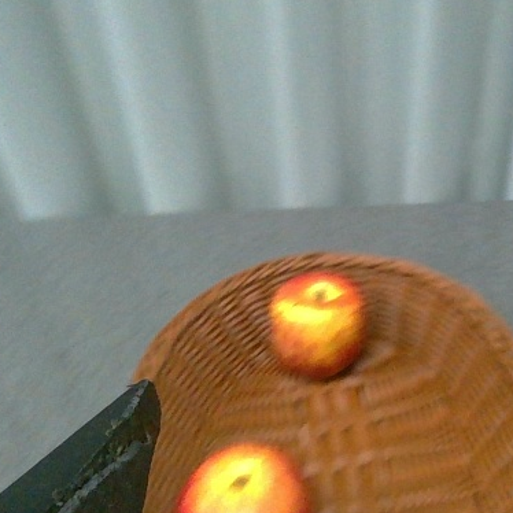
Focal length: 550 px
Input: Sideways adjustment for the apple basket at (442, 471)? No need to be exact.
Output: 6 cm to the right.
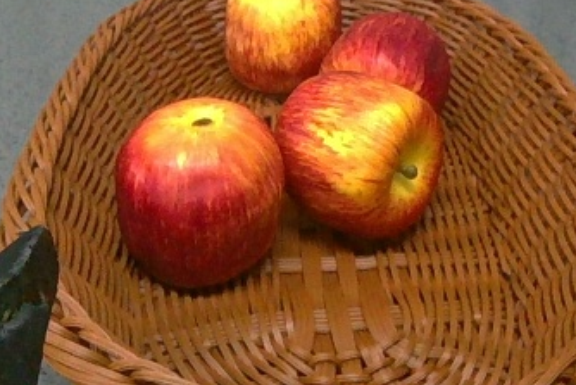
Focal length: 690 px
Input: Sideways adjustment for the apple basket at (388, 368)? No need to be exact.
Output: 3 cm to the right.
